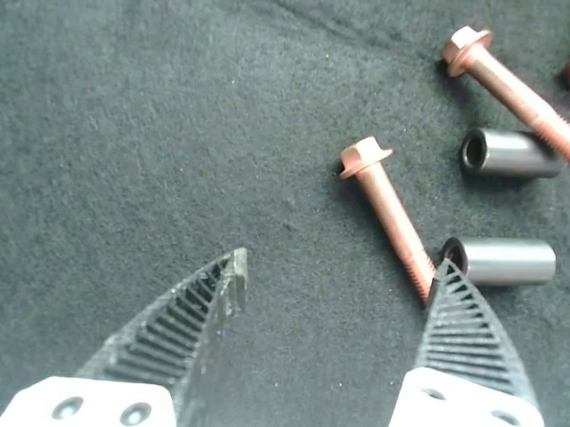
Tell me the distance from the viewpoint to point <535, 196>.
16.6 cm
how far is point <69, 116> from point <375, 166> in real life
11.5 cm
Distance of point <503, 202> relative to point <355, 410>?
10.0 cm
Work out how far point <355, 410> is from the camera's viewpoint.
14.6 cm
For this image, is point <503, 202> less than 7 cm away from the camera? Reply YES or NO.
NO
